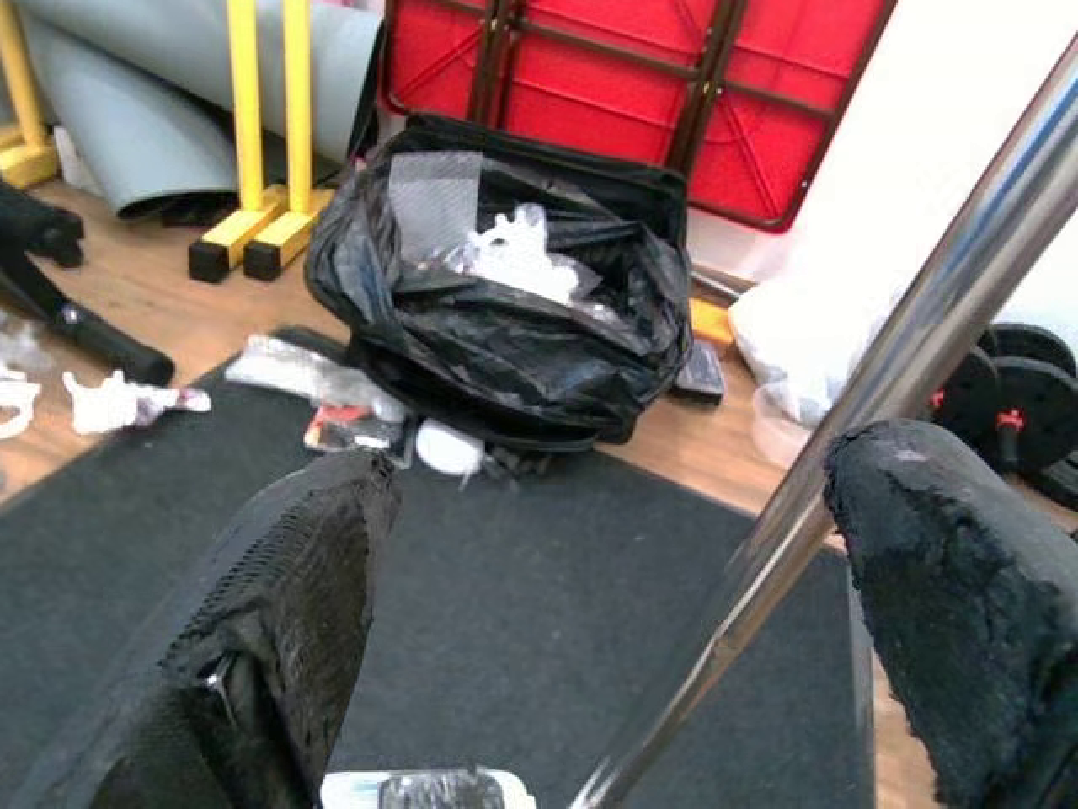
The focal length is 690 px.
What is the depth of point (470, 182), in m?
0.981
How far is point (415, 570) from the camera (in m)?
0.752
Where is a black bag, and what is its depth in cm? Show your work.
Position in the image: (511, 366)
Endpoints: (312, 244), (689, 332)
Apparent size = sqrt((689 - 312)^2 + (332 - 244)^2) = 387 px
Real size: about 47.7 cm
Depth = focal length * real size / apparent size = 690 * 47.7 / 387 = 85.0 cm
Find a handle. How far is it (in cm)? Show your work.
Position in the image: (144, 363)
Endpoints: (59, 315), (170, 380)
Apparent size = sqrt((170 - 59)^2 + (380 - 315)^2) = 129 px
Real size: about 17.1 cm
Depth = focal length * real size / apparent size = 690 * 17.1 / 129 = 91.5 cm
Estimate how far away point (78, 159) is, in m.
1.219
